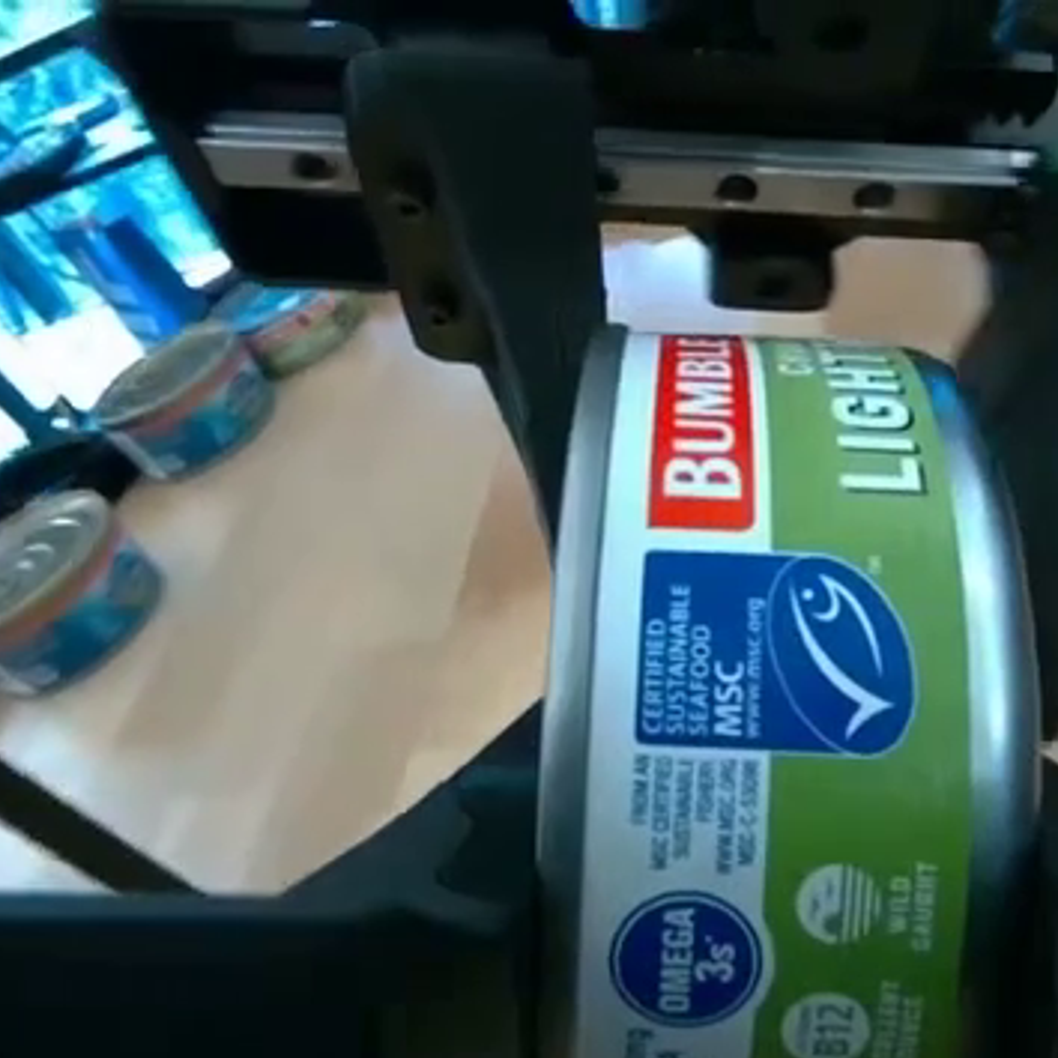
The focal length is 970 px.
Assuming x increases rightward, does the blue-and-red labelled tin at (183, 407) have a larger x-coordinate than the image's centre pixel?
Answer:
no
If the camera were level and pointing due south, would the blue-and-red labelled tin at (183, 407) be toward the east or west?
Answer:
east
